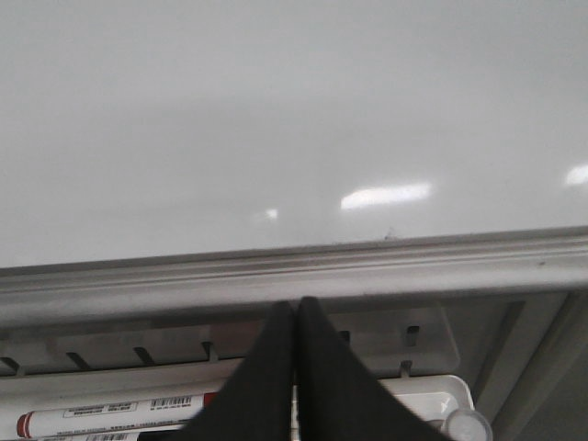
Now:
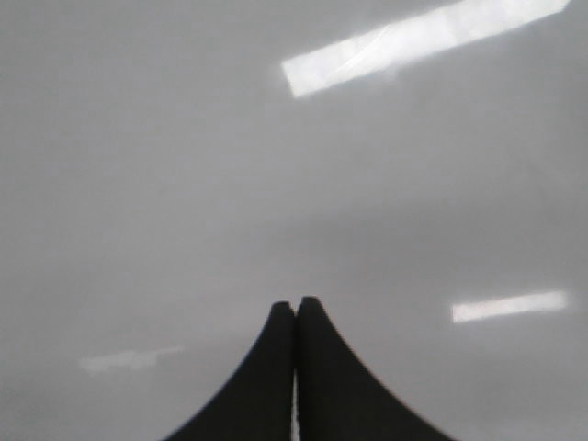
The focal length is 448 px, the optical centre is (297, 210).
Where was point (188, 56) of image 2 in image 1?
out of view
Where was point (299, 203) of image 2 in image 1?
out of view
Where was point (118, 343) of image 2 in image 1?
out of view
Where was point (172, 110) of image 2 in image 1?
out of view
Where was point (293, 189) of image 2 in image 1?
out of view
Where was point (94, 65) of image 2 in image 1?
out of view
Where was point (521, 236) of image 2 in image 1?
out of view
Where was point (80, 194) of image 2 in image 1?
out of view
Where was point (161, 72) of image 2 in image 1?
out of view
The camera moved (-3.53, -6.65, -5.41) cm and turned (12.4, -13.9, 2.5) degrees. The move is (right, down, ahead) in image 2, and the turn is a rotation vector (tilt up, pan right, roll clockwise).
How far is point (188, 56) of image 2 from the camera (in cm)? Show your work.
In image 1: out of view, so can't triangulate
Estimated depth ≈ 27.2 cm
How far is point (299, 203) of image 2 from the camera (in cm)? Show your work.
In image 1: out of view, so can't triangulate
Estimated depth ≈ 23.7 cm
